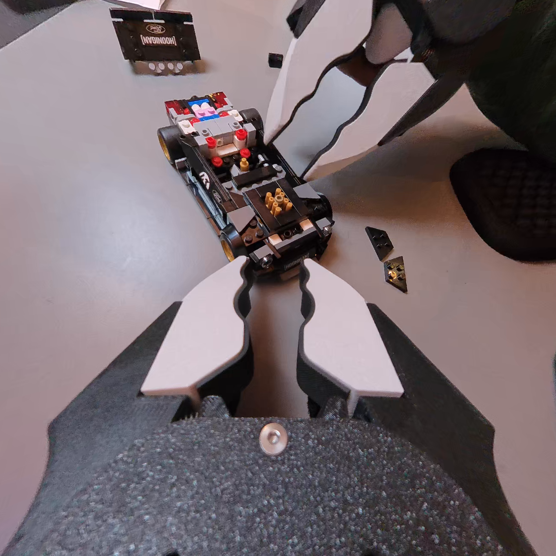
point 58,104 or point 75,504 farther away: Point 58,104.
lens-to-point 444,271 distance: 199mm.
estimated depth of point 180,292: 149mm.
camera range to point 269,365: 144mm.
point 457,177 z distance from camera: 238mm.
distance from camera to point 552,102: 200mm.
